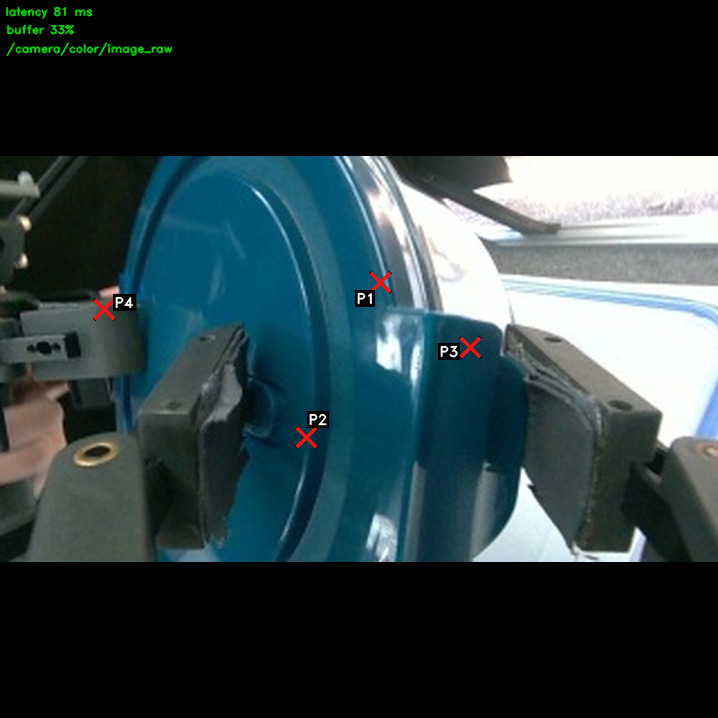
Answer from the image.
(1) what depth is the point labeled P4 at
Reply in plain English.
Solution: The point labeled P4 sits 14.8cm from the camera.
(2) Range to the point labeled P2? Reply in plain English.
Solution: In this image, the depth of the point labeled P2 is roughly 8.1cm.
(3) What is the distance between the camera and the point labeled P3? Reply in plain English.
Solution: Looking through the camera, the point labeled P3 is about 6.9cm away.
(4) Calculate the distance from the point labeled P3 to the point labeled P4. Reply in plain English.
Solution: Going straight from the point labeled P3 to the point labeled P4 covers 12.5cm.
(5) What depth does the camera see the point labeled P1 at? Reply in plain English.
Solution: The camera's distance to the point labeled P1 comes out to 6.9cm.
